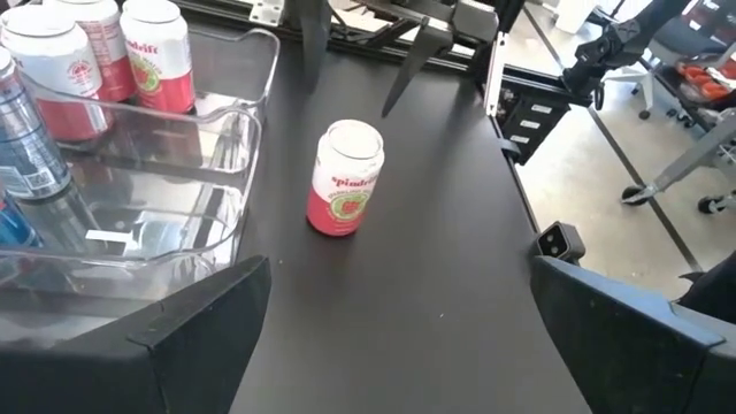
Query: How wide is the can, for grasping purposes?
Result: 6.2 cm, roughly.
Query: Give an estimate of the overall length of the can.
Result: Around 12.7 cm, longest side.
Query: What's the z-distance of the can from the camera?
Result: It's roughly 35.4 cm from the lens.
